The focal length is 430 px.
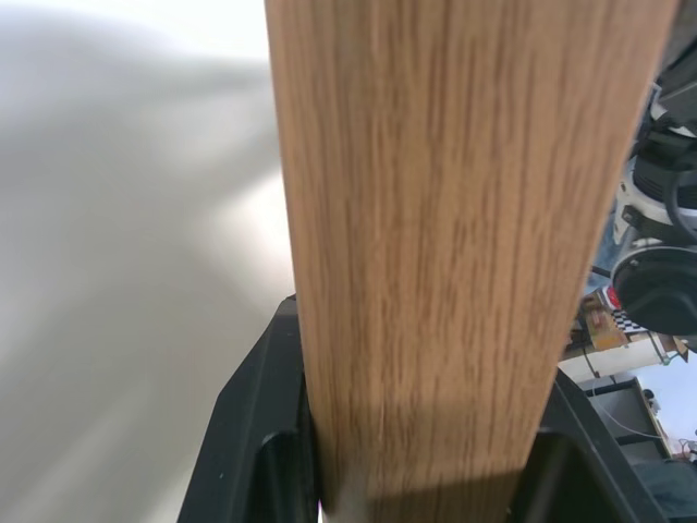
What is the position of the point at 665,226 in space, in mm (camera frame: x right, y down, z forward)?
(214, -25, 284)

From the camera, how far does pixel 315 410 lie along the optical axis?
6.2 cm

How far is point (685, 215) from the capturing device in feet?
0.94

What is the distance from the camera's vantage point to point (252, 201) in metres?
0.25

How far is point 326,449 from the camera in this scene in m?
0.06

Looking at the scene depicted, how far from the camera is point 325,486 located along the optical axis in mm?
66

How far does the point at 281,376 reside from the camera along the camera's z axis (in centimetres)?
6.6

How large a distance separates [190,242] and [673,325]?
0.999 feet

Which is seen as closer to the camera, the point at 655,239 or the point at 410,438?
the point at 410,438

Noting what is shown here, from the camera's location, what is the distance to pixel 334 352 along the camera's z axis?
0.06 meters

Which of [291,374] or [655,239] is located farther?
[655,239]

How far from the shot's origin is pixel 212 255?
212 millimetres

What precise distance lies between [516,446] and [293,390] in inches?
1.30

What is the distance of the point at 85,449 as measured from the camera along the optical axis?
0.445 feet

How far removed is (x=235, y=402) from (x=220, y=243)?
167mm

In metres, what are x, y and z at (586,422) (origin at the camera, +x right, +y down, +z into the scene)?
(0.035, 0.023, 0.062)

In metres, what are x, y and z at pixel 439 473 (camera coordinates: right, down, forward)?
(0.013, 0.030, 0.060)

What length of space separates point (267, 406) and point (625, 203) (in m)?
0.33

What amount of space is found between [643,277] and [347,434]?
11.23 inches

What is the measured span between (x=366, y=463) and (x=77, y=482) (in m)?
0.12

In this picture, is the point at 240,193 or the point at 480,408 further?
the point at 240,193
